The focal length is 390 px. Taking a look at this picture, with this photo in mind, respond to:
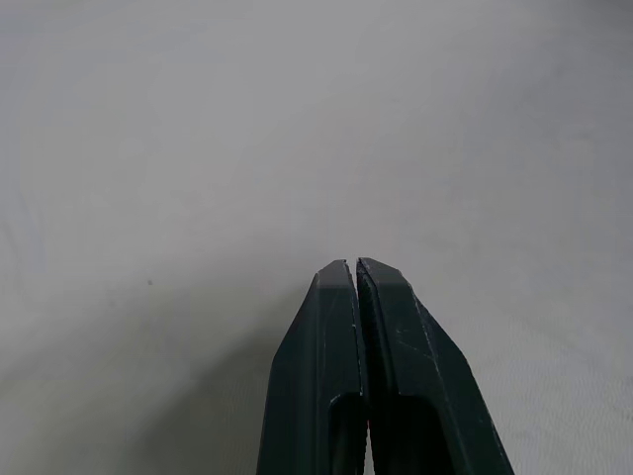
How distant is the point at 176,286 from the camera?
0.385 ft

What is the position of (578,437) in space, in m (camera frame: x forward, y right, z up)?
(0.092, 0.063, -0.048)

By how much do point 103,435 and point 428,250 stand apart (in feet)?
0.335

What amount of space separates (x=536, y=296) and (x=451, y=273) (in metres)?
0.025

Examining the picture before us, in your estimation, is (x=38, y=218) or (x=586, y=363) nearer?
(x=586, y=363)

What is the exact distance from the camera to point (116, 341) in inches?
4.22

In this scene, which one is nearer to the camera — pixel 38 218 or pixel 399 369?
pixel 399 369

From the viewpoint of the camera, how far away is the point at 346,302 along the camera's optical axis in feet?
0.238

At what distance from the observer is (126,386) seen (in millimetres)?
99

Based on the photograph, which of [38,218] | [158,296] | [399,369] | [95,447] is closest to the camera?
[399,369]

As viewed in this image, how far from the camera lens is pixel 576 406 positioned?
3.82 inches

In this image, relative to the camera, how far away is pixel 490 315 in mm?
112

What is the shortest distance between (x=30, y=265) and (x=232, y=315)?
0.076 metres

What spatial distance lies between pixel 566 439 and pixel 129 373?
11.0 centimetres

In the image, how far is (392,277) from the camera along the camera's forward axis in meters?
0.080

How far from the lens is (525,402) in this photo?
9.8cm

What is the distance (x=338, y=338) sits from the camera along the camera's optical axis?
65mm

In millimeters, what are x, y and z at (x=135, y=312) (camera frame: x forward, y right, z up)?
(113, -53, -21)

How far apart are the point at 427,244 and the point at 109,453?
0.104 meters

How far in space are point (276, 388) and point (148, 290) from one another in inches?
2.88

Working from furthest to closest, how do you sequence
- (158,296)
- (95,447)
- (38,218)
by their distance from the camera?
(38,218) > (158,296) > (95,447)

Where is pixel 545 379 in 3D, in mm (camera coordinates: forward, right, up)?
(101, 60, -37)
